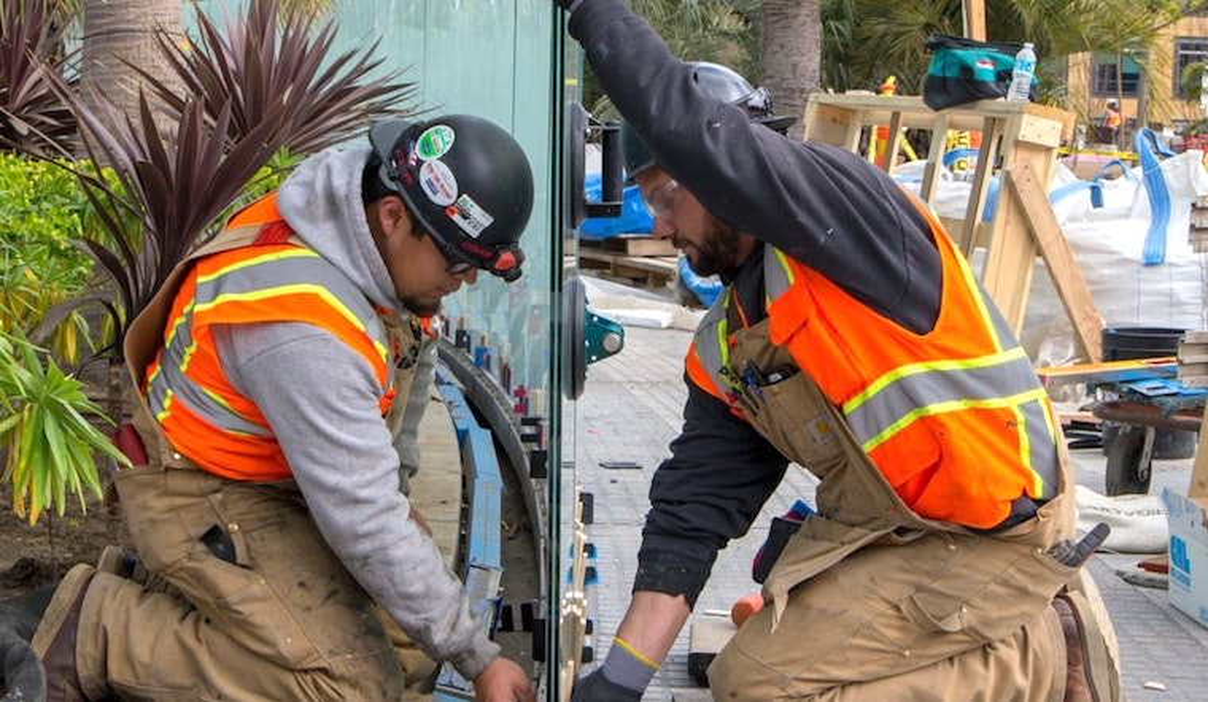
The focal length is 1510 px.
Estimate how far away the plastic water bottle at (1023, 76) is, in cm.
815.6
